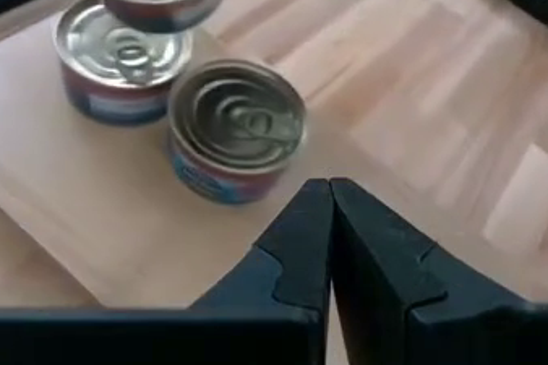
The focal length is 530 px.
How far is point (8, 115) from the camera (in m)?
0.328
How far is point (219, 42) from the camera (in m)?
0.474
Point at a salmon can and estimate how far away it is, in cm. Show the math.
Pixel: (237, 114)
Opposite edges: (237, 60), (237, 203)
Apparent span = 203 - 60 = 143 px
True span ~ 9.1 cm
Distance = focal length * true span / apparent span = 530 * 9.1 / 143 = 33.7 cm
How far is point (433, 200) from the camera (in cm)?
42.9
